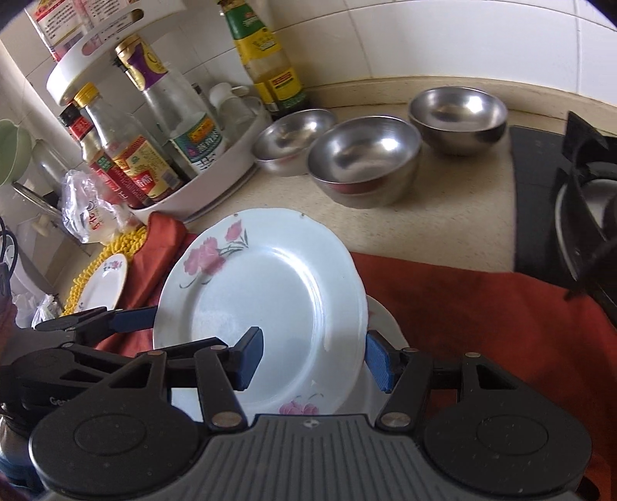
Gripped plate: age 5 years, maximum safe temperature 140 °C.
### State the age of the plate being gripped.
5 years

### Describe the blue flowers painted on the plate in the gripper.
The flowers on that plate are pink, not blue.

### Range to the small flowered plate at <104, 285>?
39.8 cm

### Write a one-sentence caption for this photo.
A robotic gripper holds a white plate with pink flowers over a kitchen counter.

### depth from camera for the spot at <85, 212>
37.1 cm

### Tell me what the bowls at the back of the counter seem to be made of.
Shiny metal, likely stainless steel

